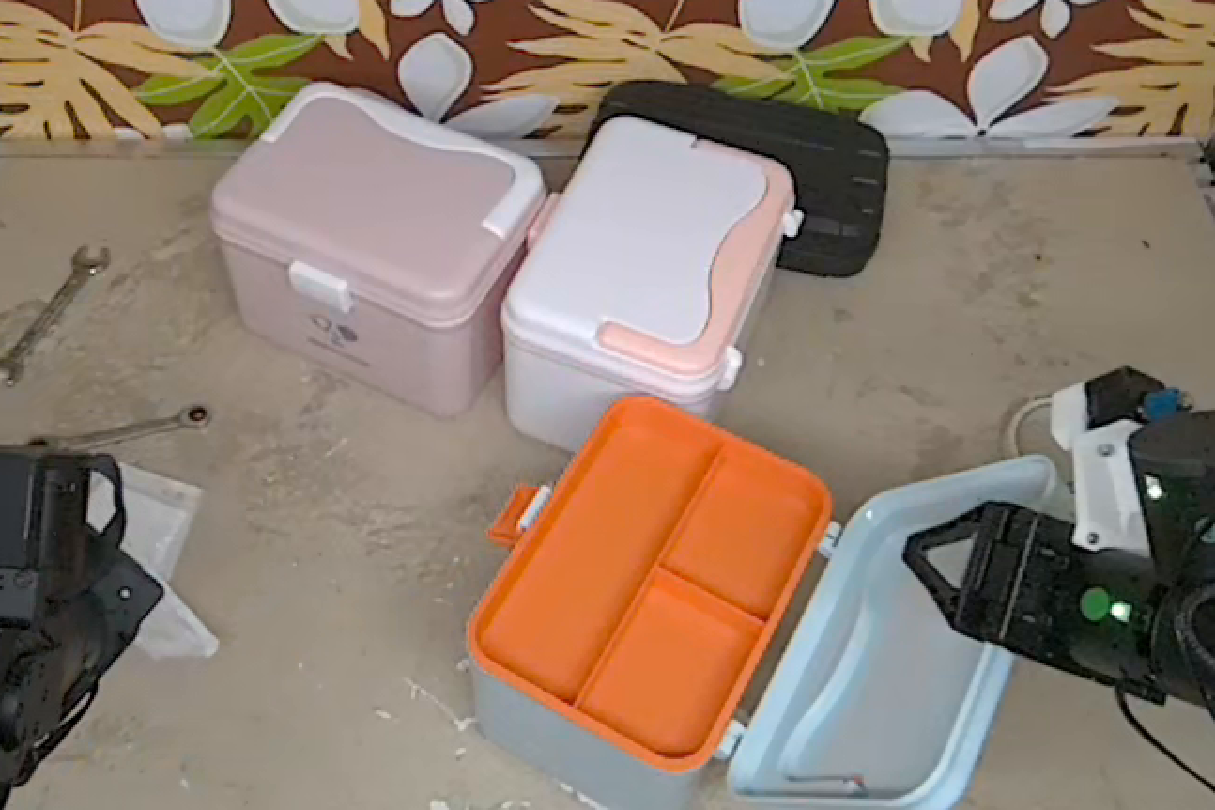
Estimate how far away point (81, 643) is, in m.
0.664
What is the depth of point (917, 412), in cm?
105.9
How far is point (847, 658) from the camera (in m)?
0.781
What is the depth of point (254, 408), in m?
1.061
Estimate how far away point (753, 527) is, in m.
0.868
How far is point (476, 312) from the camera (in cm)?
96.0
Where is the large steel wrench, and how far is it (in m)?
(2, 371), 1.085 m
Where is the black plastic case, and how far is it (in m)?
(836, 164), 1.152 m
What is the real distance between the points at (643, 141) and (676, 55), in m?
0.201
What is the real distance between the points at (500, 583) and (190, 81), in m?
0.600
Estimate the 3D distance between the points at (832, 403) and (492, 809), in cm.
40.6
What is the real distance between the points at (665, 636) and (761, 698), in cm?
7.1
